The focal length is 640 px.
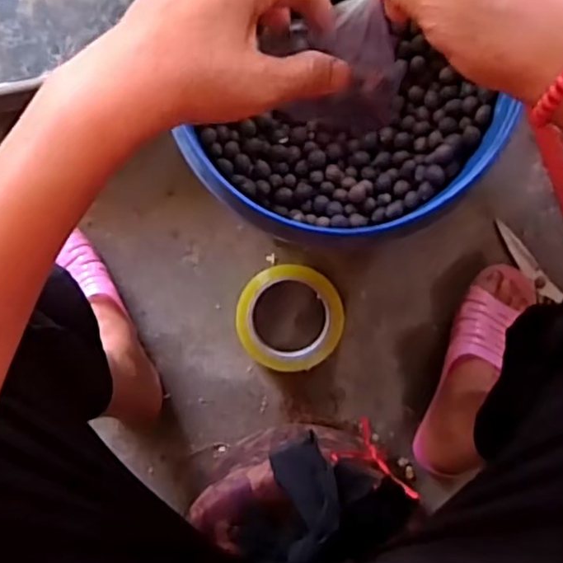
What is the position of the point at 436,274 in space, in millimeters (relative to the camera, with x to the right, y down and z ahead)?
(168, -6, 701)

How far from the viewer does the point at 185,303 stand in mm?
705

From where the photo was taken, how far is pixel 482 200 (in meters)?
0.715

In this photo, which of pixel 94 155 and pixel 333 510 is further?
pixel 333 510

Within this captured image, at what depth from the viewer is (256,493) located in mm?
523

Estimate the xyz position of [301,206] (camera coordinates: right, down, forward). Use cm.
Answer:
(1.6, -6.1, 52.4)

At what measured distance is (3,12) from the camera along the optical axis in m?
0.608

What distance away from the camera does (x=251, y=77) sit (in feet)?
0.938

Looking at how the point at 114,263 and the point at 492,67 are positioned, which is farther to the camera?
the point at 114,263

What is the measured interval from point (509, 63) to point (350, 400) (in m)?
0.504

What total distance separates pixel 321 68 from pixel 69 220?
142 millimetres

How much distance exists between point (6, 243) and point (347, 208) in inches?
12.51

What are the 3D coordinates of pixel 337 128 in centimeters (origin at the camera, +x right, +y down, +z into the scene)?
(4.7, -12.8, 54.3)

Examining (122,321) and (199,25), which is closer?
(199,25)

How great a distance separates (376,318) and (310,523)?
0.846ft

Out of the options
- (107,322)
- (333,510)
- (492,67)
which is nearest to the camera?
(492,67)

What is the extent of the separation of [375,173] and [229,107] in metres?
0.260

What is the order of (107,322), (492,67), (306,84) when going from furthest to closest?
(107,322) > (306,84) > (492,67)

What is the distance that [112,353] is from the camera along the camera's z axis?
0.599m

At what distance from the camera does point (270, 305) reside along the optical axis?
71.1 cm

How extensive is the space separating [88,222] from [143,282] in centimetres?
8.9

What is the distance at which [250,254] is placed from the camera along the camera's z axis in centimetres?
70.2

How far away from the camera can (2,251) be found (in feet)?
0.803
